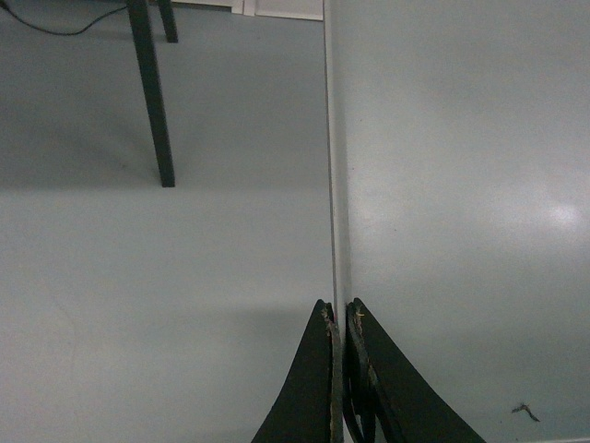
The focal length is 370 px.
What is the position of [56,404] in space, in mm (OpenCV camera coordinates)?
(-521, 370, 768)

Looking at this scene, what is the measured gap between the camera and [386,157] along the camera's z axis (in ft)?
0.389

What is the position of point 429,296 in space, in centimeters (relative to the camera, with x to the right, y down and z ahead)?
(3.6, 2.0, 10.9)

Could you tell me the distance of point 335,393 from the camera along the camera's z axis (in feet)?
0.253

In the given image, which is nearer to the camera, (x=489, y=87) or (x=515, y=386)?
(x=515, y=386)

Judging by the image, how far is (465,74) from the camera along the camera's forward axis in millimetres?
133

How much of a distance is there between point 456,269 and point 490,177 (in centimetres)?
3.5

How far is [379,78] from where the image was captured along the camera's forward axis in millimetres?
126

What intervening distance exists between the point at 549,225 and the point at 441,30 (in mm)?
80

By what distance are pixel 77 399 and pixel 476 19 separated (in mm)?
951

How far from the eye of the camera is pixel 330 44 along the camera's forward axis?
0.138 metres

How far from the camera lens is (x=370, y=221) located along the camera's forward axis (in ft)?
0.377

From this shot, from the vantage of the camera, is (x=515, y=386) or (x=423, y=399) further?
(x=515, y=386)

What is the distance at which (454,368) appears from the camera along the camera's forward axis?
108mm

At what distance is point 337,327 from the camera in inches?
3.60

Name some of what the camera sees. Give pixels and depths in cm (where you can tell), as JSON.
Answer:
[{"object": "dark table leg", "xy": [152, 92]}, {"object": "tray", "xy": [461, 185], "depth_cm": 12.0}]

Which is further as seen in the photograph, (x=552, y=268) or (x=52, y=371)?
(x=52, y=371)

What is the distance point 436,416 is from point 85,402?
3.054 feet
